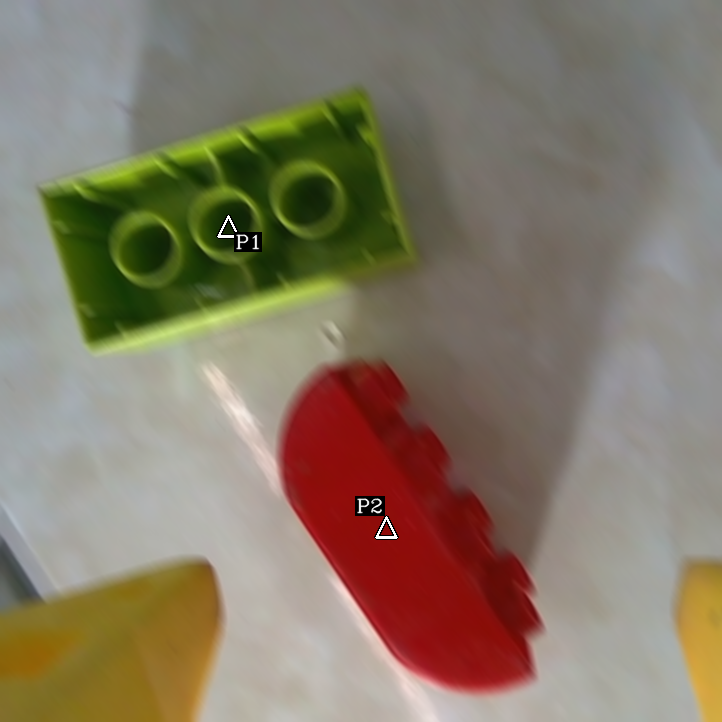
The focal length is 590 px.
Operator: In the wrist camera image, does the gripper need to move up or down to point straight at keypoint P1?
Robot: up
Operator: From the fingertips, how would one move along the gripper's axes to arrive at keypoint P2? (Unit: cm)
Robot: 1.1 to the left; 0.1 up; 1.3 forward
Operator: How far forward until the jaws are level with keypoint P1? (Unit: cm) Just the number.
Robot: 4.8
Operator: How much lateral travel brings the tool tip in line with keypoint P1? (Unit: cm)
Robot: 4.3 to the left
